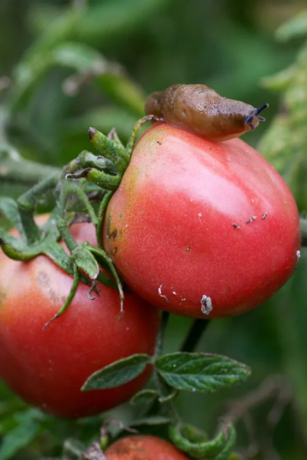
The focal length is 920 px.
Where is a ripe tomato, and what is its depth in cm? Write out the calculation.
Position in the image: (201, 224)
Edges: (125, 172), (284, 281)
Size in the image = √((284 - 125)² + (281 - 172)²) = 193 px
Actual size ≈ 6.7 cm
Depth = focal length · actual size / size in the image = 920 · 6.7 / 193 = 31.9 cm
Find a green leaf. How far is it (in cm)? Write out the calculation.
Position in the image: (201, 371)
Edges: (156, 368), (249, 374)
Size in the image = √((249 - 156)² + (374 - 368)²) = 93 px
Actual size ≈ 3.4 cm
Depth = focal length · actual size / size in the image = 920 · 3.4 / 93 = 33.6 cm
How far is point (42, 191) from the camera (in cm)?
36.7
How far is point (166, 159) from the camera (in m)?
0.317
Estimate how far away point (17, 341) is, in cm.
34.6
